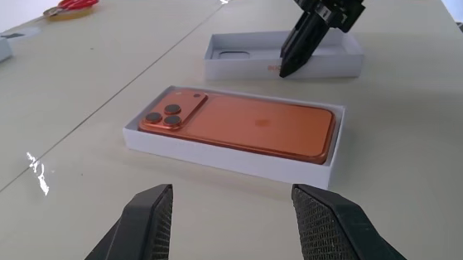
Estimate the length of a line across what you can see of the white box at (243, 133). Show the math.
True size: about 17.7 cm
Edges: (135, 117), (338, 148)
Size in pixels = sqrt((338 - 135)^2 + (148 - 117)^2) = 205 px
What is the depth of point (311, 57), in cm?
36.2
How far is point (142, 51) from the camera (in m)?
0.490
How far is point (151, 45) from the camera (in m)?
0.511
